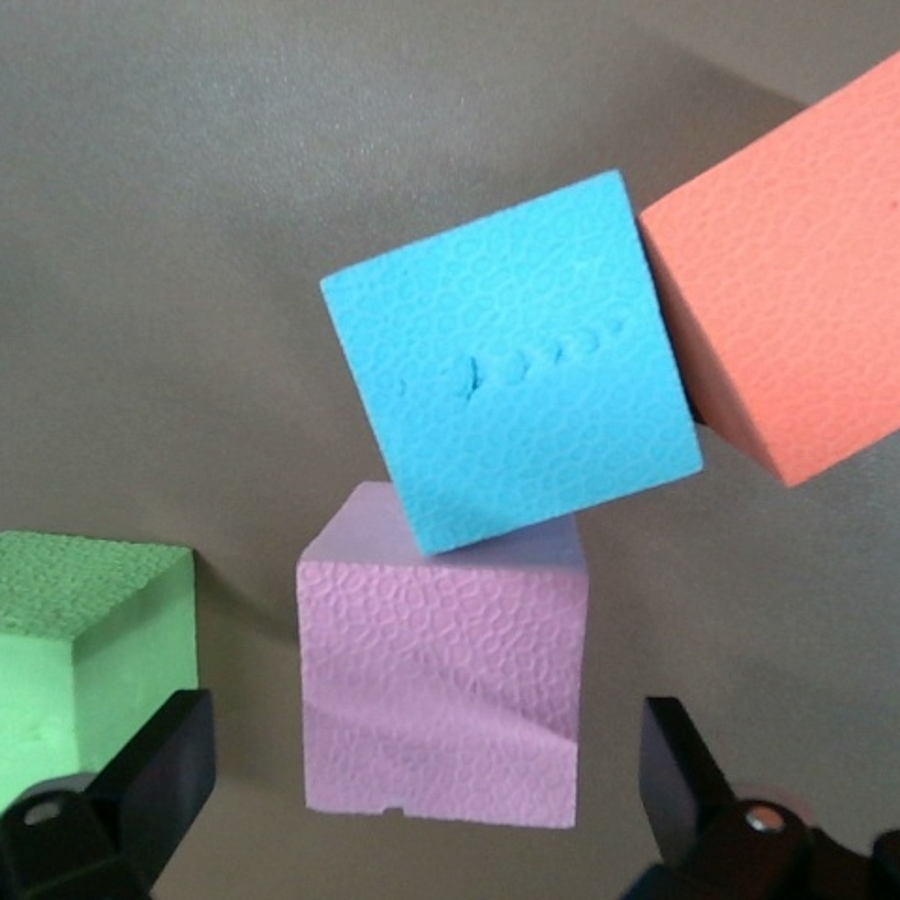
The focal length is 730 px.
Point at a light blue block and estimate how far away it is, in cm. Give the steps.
Position in the image: (516, 366)
Opposite edges: (371, 424), (663, 318)
Size in pixels = √((663 − 371)² + (424 − 318)²) = 311 px
True size ≈ 6.0 cm
Depth = focal length × true size ÷ size in pixels = 730 × 6.0 ÷ 311 = 14.1 cm
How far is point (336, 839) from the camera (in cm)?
23.8
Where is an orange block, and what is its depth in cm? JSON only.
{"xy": [863, 282], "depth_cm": 13.0}
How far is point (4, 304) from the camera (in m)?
0.208
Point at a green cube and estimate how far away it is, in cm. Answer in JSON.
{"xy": [29, 657], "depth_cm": 16.5}
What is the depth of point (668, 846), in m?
0.128
